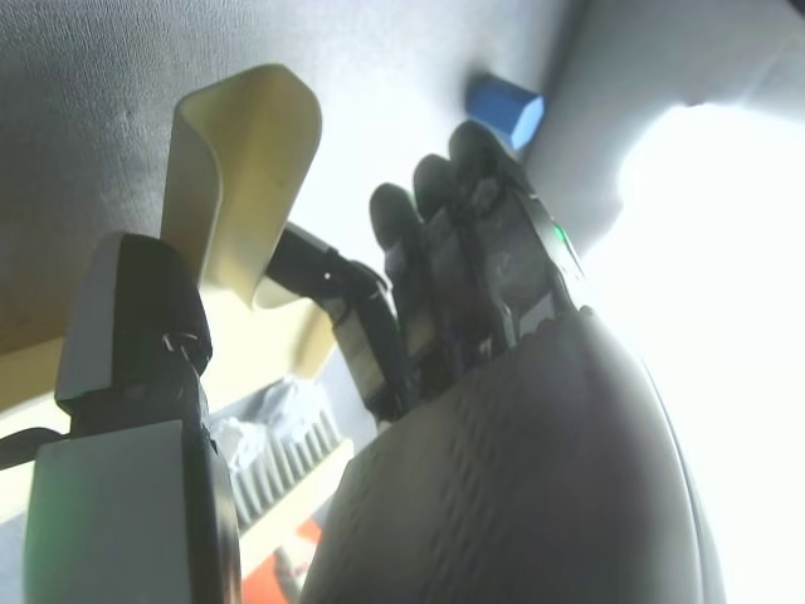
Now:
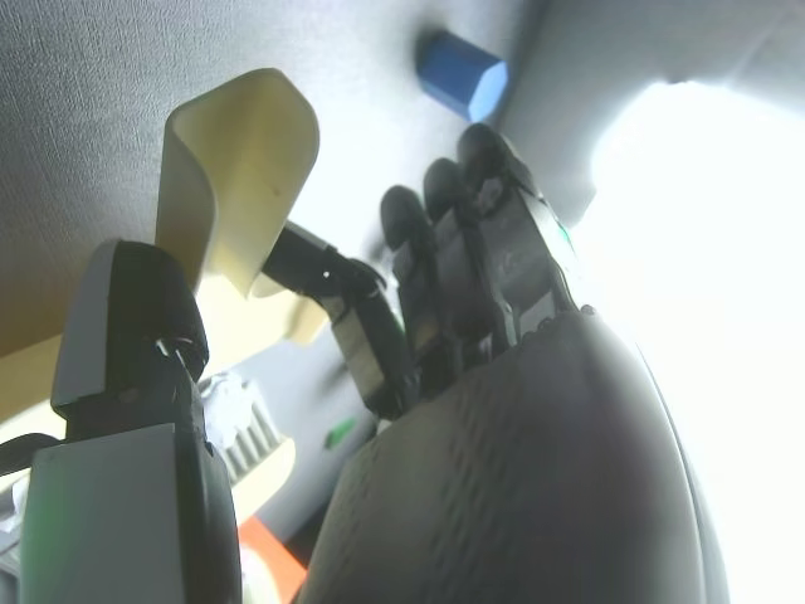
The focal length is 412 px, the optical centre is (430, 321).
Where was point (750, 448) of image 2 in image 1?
[786, 445]
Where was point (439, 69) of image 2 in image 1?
[486, 107]
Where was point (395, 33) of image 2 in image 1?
[450, 79]
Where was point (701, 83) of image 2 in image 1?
[715, 104]
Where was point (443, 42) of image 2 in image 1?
[488, 83]
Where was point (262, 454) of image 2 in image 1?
[325, 453]
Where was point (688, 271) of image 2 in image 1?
[715, 274]
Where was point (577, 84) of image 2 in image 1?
[602, 110]
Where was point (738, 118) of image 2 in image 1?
[753, 134]
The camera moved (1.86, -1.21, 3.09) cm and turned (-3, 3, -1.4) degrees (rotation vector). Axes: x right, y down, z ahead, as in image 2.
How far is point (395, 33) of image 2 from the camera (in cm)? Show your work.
Match in image 1: (450, 79)
Lens distortion: small
Corrected for the turn = (450, 79) rotated by (3, -3, 1.4) degrees = (435, 50)
Disparity in x = 435 - 395 = 40 px
Pixels from centre = 435 - 430 = 5 px
Depth = (focal length * move right - pixels from centre * move ahead) / disparity = (412 * 1.86 - 5 * 3.09) / 40 = (766.32 - 15.45) / 40 = 750.87 / 40 = 18.8 cm
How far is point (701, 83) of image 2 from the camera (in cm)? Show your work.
Match in image 1: (715, 104)
Lens distortion: small
Corrected for the turn = (715, 104) rotated by (3, -3, 1.4) degrees = (697, 91)
Disparity in y = 91 - 83 = 8 px, too small to triangulate
Depth ~ 24.3 cm
